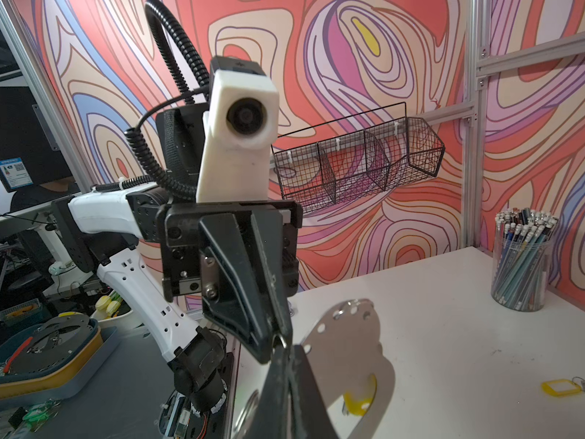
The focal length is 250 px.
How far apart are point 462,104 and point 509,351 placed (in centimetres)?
54.3

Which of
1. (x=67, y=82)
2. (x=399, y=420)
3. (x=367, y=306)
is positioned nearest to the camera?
(x=367, y=306)

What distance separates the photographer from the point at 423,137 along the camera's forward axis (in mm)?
656

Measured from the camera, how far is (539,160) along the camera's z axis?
0.561m

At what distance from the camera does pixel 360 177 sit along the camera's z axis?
2.275 ft

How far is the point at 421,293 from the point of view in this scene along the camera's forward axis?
631mm

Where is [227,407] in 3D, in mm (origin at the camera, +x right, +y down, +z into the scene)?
(-126, 338, 468)

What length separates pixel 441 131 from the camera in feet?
2.264

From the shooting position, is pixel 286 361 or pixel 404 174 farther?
pixel 404 174

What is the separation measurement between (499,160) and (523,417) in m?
0.538

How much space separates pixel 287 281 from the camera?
188 mm

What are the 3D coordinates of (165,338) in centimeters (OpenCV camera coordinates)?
(-21.4, 18.8, 40.9)

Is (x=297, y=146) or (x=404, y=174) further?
(x=404, y=174)

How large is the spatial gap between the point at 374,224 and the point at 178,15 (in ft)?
2.328

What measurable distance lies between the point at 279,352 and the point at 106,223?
349 mm

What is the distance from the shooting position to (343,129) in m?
0.654

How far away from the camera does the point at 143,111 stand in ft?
1.965
